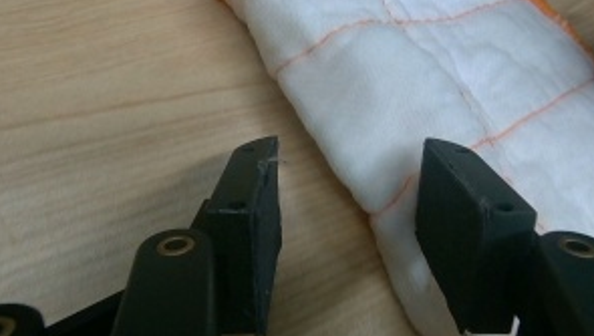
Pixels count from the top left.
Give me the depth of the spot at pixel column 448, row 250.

7.9 centimeters

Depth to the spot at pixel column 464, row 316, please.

7.2 centimeters

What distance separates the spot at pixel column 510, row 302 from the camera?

7.0 centimeters

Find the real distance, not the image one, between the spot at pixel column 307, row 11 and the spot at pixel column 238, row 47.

2.7 centimeters

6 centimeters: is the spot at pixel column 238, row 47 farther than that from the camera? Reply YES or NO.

YES

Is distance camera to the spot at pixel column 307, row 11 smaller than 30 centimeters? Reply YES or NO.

YES

